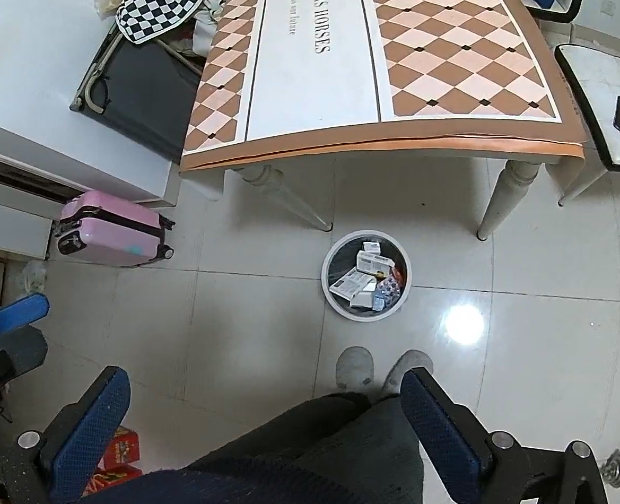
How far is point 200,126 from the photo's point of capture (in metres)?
0.57

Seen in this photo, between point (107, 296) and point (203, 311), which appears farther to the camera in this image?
point (107, 296)

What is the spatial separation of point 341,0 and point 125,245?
45.66 inches

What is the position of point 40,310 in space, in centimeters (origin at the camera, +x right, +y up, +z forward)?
(-17.9, -3.6, 16.2)

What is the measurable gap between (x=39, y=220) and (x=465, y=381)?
258.2 centimetres

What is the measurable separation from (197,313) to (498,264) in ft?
3.90

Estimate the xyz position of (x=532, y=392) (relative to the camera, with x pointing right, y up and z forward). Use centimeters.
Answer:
(77.7, -44.6, 84.7)

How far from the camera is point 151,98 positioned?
1.10 m

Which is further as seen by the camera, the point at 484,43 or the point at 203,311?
the point at 203,311

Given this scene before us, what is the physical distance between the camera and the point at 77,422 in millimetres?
68

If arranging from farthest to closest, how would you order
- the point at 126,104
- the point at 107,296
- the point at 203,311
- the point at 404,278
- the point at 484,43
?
the point at 107,296, the point at 203,311, the point at 126,104, the point at 404,278, the point at 484,43

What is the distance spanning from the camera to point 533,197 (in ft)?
3.21

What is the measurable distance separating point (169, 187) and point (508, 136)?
1448 mm

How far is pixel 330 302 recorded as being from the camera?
882 mm

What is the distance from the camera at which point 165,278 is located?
142.0cm

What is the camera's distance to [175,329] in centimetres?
133.9

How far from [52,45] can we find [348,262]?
1311 mm

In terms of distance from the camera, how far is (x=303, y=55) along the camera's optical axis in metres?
0.53

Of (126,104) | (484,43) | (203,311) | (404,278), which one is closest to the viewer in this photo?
(484,43)

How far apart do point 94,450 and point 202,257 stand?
1362mm

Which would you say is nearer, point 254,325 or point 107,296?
point 254,325

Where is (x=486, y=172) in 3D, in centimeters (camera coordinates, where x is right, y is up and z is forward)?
(65.0, 29.4, 105.2)

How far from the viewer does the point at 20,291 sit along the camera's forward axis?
69.85 inches
